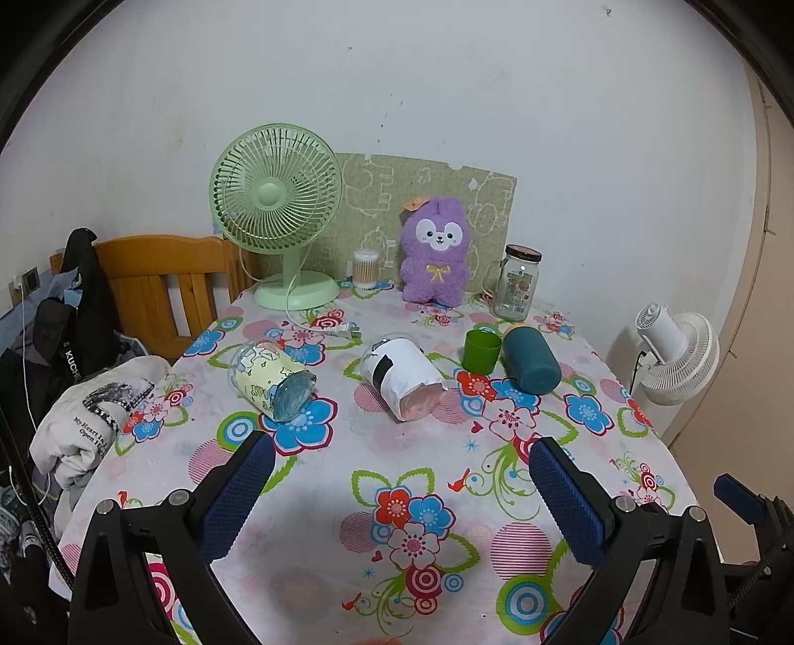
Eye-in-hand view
Counting sideways only, which of the purple plush toy or the green desk fan sits farther from the left side of the frame?
[A] the purple plush toy [B] the green desk fan
-> A
Suppose the small green cup at (482, 351) gets packed so it sits right over the green desk fan. In the photo, does the small green cup at (482, 351) move right or left?
[A] right [B] left
-> B
Judging sizes from this photo as if everything were the same distance away, would you overestimate or underestimate the size of the dark teal cup at (531, 358) relative to the purple plush toy?
[A] overestimate [B] underestimate
-> A
